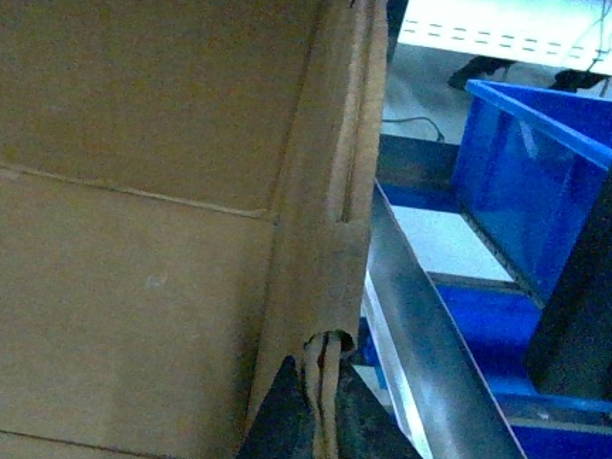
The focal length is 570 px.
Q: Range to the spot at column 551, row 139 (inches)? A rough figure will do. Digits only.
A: 24
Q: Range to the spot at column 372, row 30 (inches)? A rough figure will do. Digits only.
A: 6
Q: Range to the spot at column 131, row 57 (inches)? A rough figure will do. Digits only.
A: 10
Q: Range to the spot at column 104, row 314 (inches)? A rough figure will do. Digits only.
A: 11
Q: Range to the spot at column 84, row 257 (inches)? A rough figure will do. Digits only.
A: 11
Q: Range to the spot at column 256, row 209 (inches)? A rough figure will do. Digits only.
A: 12
